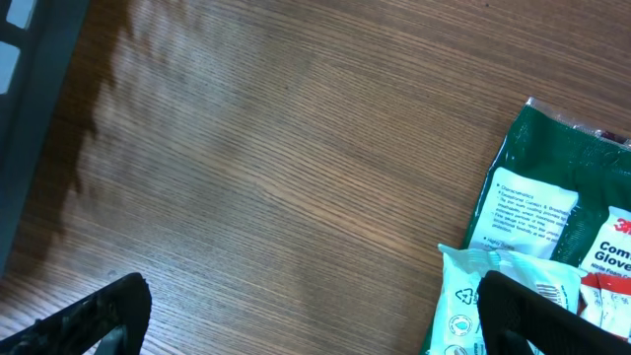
[request] Image-space vertical direction needed to move the package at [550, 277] onto the green packet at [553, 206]: up or down? Return JSON.
[reply] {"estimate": "up"}
[request] Could you check whether the green packet is right or left of the gripper in this image? Return JSON.
[reply] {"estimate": "right"}
[request] If a person nudged the package into line with the gripper, toward which side of the image would they nudge it? Return JSON.
[reply] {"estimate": "left"}
